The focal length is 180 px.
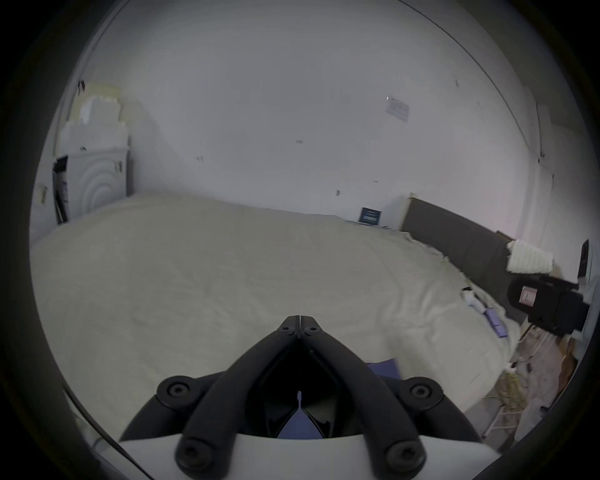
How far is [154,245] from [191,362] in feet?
1.33

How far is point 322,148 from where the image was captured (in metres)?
1.06

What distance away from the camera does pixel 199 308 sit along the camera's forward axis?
29.9cm

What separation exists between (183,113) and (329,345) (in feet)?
4.67

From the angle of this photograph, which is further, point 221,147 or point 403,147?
point 403,147

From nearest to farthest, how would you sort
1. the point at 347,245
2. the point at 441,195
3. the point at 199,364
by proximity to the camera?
the point at 199,364
the point at 347,245
the point at 441,195

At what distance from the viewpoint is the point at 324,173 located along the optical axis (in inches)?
44.58

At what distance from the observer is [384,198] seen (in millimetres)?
1258

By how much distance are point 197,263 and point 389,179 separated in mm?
1343

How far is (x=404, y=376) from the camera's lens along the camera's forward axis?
0.24 m

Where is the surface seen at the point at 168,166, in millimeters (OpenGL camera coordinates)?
(-930, 523, -950)

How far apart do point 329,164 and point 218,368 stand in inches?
47.05

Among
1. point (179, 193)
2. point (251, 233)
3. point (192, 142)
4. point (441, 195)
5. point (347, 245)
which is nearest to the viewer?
point (251, 233)

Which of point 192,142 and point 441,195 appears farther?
point 441,195

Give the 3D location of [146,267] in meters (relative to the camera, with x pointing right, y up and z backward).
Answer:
(-0.398, -0.068, -0.340)

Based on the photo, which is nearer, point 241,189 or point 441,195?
point 241,189

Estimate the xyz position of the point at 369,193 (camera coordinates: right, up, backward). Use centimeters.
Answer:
(51.5, 35.0, -122.7)

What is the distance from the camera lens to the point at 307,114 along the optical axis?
957 mm

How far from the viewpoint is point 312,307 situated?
0.39 meters

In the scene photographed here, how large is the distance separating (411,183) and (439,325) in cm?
122.3

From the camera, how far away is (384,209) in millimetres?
1293

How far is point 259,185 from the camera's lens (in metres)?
1.11

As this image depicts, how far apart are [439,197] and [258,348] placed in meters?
1.86
